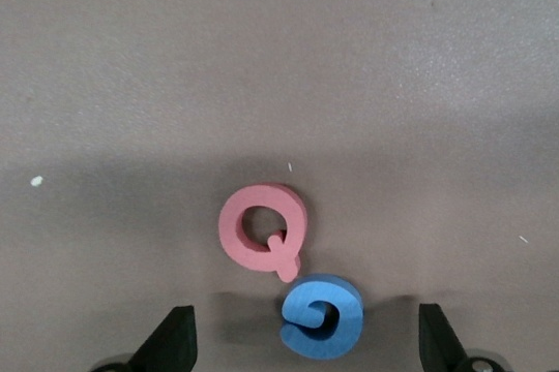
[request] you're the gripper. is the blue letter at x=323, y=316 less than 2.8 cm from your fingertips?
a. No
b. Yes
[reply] b.
